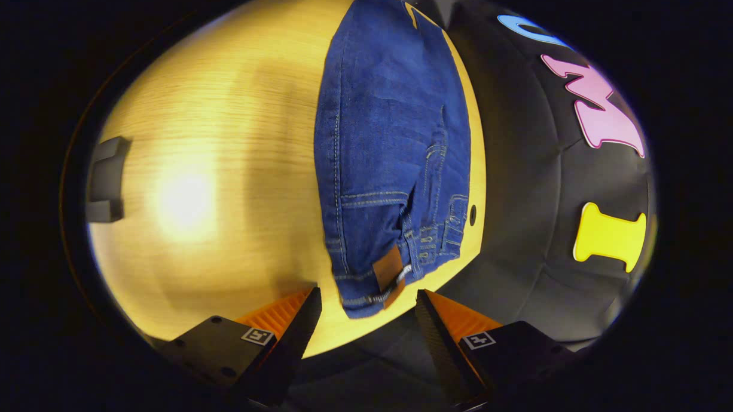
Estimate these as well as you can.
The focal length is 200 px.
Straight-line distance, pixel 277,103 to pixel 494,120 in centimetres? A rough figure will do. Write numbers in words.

Fifty-eight centimetres.

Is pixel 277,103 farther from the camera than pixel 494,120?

No.

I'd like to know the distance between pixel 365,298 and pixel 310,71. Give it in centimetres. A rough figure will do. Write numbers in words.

Twenty-four centimetres.

